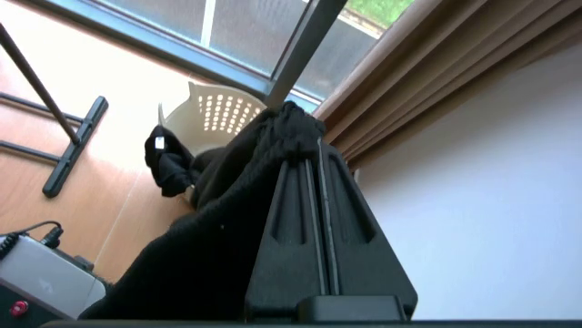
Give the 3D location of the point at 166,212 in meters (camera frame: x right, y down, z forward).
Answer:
(-0.417, 0.161, 1.002)

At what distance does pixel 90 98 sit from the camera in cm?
106.4

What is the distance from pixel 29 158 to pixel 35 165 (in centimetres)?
2.9

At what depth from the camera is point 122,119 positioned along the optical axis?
1.064 m

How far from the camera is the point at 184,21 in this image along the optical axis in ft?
4.174

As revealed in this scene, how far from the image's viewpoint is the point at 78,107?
102.9 cm

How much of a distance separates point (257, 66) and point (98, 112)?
27.31 inches

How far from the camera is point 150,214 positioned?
0.984 meters

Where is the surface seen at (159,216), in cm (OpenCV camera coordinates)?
(-43.7, 17.1, 99.2)

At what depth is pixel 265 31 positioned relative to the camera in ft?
3.863

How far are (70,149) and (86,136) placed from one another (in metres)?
0.066

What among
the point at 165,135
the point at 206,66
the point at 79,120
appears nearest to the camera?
the point at 165,135

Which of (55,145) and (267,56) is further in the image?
(267,56)

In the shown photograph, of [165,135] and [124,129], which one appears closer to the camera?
[165,135]

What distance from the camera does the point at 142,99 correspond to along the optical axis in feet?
3.671

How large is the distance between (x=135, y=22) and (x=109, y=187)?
0.812 meters

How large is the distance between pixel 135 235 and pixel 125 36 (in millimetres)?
859

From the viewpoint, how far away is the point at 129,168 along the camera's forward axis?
1014 millimetres

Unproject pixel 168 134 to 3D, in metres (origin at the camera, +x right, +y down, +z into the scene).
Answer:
(-0.304, -0.079, 0.742)

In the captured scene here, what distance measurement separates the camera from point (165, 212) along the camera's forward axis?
3.281 ft

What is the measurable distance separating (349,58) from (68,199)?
1098mm

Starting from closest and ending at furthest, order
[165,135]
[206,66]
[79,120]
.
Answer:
[165,135], [79,120], [206,66]

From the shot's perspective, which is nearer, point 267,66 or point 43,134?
point 43,134
